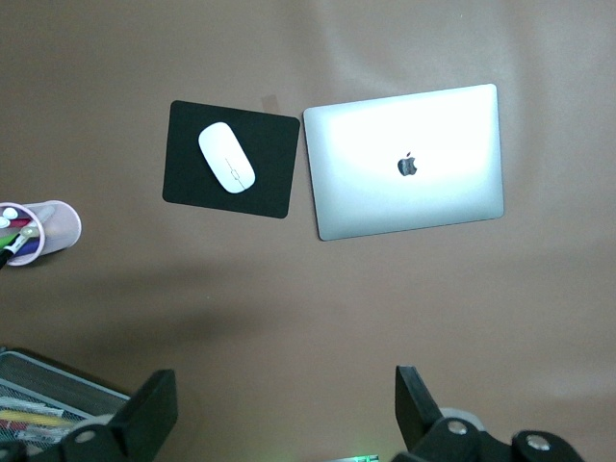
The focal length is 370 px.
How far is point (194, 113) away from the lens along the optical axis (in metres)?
0.59

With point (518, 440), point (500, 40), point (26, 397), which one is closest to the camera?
point (518, 440)

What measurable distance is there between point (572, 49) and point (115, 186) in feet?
2.47

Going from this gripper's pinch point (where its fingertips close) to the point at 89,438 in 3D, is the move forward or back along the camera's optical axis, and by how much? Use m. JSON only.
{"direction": "back", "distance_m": 0.061}

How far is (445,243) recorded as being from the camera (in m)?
0.62

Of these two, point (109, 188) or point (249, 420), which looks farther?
point (249, 420)

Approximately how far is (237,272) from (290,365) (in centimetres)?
18.8

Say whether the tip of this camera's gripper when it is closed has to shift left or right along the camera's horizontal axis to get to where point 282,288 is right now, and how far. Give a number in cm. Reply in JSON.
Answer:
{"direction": "left", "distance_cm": 3.8}

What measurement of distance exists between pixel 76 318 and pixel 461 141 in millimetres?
712

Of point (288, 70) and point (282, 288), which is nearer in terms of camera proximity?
point (288, 70)

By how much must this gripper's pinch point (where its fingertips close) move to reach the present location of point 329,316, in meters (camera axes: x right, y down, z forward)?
(0.042, 0.077, 0.475)

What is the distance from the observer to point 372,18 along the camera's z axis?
56.7cm

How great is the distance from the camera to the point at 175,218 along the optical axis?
0.62m

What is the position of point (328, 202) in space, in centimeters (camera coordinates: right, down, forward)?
(2.8, -5.3, 60.4)

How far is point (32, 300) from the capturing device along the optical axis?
640mm

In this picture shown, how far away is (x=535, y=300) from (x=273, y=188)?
0.48 m

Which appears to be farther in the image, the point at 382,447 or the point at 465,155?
the point at 382,447

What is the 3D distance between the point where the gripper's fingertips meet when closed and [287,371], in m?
0.52

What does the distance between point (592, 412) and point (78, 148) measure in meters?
0.99

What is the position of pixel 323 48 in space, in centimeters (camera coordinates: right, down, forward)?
(2.0, -28.9, 57.5)

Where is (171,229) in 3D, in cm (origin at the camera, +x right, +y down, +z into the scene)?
(-23.2, -0.9, 62.0)

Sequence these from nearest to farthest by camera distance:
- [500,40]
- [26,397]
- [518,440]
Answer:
[518,440] → [500,40] → [26,397]

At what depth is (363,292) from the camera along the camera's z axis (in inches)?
24.89

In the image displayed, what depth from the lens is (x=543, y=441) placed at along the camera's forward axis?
9.4 cm

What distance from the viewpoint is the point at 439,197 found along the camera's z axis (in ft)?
1.97

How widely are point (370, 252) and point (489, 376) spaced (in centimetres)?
31.0

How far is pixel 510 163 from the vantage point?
1.960 ft
